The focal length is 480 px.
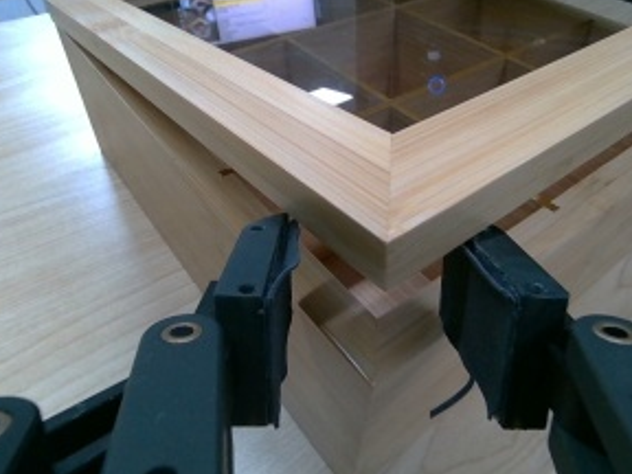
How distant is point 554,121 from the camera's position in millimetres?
94

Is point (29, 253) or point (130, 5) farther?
point (29, 253)

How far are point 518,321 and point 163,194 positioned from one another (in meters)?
0.15

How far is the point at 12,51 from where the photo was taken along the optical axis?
36.8 cm

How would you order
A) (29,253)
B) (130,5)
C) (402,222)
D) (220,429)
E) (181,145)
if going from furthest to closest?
(29,253) > (130,5) > (181,145) > (402,222) > (220,429)

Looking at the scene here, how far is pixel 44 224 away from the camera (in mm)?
235

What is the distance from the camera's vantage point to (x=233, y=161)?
0.356 ft

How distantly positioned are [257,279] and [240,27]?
19.2cm

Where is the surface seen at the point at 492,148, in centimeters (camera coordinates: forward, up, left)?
(8.9, 1.7, -3.3)

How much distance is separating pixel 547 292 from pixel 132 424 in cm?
5.8

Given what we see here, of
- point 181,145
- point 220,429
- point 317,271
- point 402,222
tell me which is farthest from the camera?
point 181,145

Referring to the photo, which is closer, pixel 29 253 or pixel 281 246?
pixel 281 246

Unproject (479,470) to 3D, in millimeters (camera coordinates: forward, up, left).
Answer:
(158, -78, -55)

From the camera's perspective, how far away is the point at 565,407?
0.07 metres

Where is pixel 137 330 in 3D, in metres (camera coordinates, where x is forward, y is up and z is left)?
(0.193, -0.037, 0.072)

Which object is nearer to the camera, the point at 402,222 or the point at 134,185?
the point at 402,222

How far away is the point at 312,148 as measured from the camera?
0.09 metres

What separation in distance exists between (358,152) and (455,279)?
30mm

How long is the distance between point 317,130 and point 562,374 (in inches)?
2.42

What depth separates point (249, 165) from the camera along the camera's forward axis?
0.10 metres

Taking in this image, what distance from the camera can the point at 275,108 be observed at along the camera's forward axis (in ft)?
0.35

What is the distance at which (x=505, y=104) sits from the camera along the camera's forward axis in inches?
3.96

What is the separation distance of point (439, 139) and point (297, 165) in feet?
0.09
